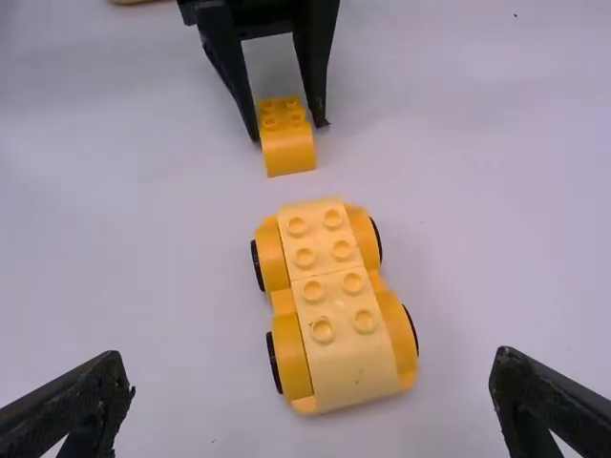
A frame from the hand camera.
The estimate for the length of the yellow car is 8.8cm.
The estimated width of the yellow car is 5.2cm.
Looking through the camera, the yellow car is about 14.5cm away.
